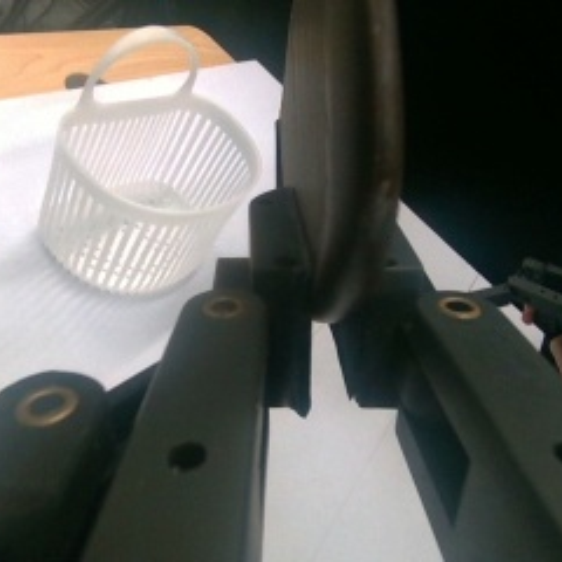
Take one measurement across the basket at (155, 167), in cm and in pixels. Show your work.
Physical size ≈ 14.9 cm
Opposite edges: (77, 276), (193, 95)
Size in the image = √((193 - 77)² + (276 - 95)²) = 215 px
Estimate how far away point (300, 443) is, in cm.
34.5
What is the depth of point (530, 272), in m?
0.420
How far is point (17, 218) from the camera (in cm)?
33.7
